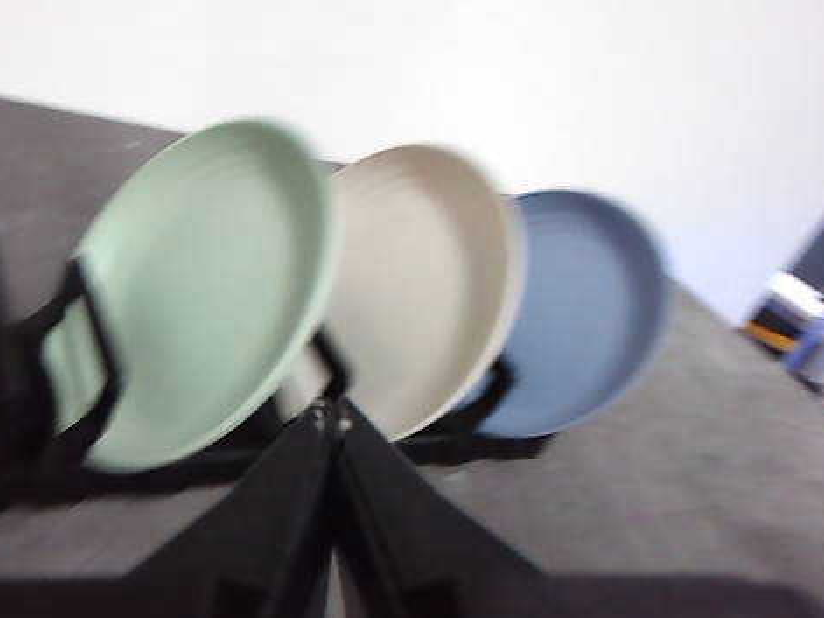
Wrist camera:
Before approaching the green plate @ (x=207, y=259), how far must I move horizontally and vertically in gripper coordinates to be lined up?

Left 71 millimeters, down 85 millimeters.

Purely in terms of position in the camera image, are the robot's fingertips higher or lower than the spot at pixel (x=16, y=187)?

Lower.

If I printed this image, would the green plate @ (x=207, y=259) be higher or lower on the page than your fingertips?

Higher.

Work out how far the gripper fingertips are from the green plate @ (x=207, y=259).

334 millimeters.

